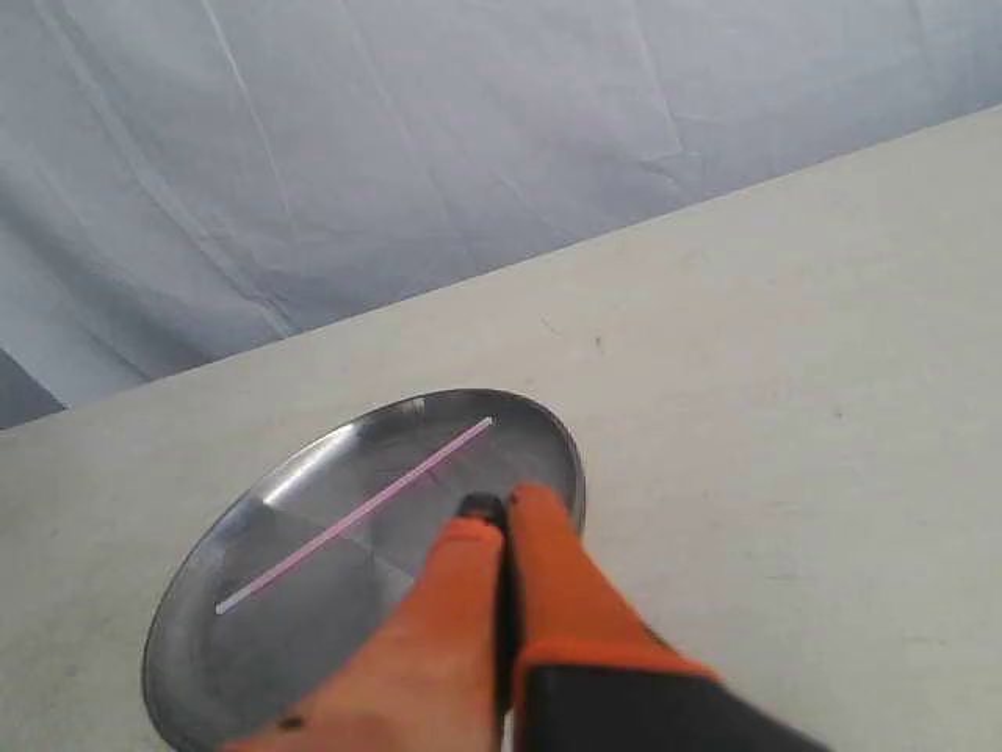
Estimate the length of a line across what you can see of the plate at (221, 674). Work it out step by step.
True size ≈ 25.7 cm
Opposite edges: (143, 674), (554, 416)
Size in the image = √((554 - 143)² + (674 - 416)²) = 485 px
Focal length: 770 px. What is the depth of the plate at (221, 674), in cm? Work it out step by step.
Depth = focal length × true size / size in the image = 770 × 25.7 / 485 = 40.8 cm
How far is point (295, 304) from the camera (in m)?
0.89
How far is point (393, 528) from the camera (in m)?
0.45
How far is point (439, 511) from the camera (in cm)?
44.2
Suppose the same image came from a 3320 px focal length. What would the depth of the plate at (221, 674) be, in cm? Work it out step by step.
Depth = focal length × true size / size in the image = 3320 × 25.7 / 485 = 175.9 cm
